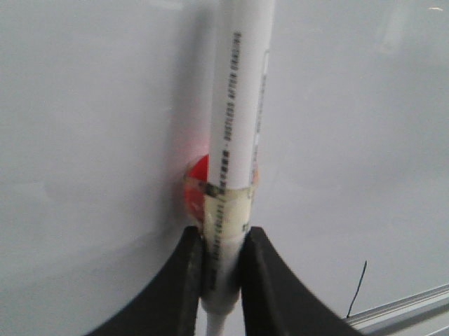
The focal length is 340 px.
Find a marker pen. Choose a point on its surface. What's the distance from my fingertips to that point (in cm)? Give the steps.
Where the fingertips would meet: pixel (223, 252), depth ≈ 11.6 cm
Marker pen: pixel (245, 20), depth ≈ 8.9 cm
Ahead = object depth - fingertip depth = 8.9 - 11.6 = -2.7 cm
Right of the fingertips ≈ 0.6 cm
Down from the fingertips ≈ -6.7 cm
Distance = √(ahead² + right² + down²) = √((-2.7)² + 0.6² + (-6.7)²) = 7.2 cm
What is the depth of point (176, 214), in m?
0.13
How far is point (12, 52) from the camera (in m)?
0.09
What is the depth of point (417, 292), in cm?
26.3
